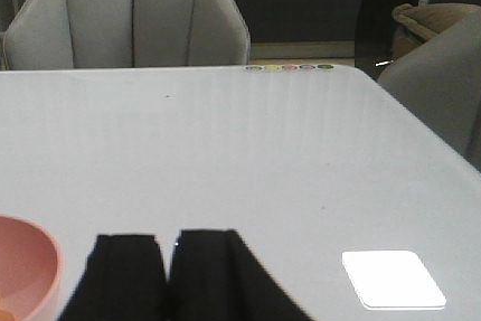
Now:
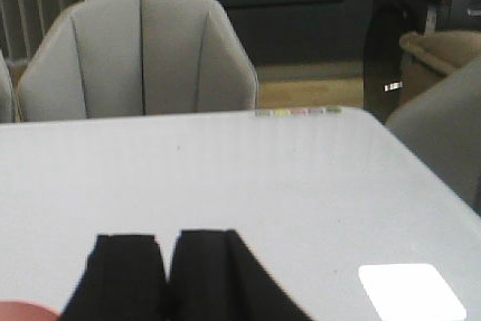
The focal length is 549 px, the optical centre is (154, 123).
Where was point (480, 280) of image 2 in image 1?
[469, 217]
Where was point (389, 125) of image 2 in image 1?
[381, 81]
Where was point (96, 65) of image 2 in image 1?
[86, 18]
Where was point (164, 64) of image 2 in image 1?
[156, 19]
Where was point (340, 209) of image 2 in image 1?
[329, 152]
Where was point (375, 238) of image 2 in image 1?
[363, 178]
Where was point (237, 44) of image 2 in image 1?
out of view
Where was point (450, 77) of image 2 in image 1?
[445, 31]
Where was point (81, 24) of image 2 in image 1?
out of view
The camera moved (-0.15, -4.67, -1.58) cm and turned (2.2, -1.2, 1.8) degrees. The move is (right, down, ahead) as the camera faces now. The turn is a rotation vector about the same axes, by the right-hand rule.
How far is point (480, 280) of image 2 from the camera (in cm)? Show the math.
In image 1: (469, 217)
Lens distortion: small
Without the rotation = (469, 217) rotated by (-2.2, 1.2, -1.8) degrees = (490, 230)
Parallax in y = 230 − 280 = -50 px
Pixels from centre = 230 − 123 = 107 px
Depth = (focal length × move down − pixels from centre × move ahead) ÷ parallax = (549 × (-4.67) − 107 × (-1.58)) ÷ (-50) = (-2563.83 − (-169.06)) ÷ (-50) = -2394.77 ÷ (-50) = 47.9 cm
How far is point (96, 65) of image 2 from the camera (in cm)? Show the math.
In image 1: (86, 18)
Lens distortion: small
Without the rotation = (86, 18) rotated by (-2.2, 1.2, -1.8) degrees = (95, 42)
Parallax in y = 42 − 65 = -23 px
Pixels from centre = 42 − 123 = -81 px
Depth = (focal length × move down − pixels from centre × move ahead) ÷ parallax = (549 × (-4.67) − (-81) × (-1.58)) ÷ (-23) = (-2563.83 − 127.98) ÷ (-23) = -2691.81 ÷ (-23) = 117.0 cm
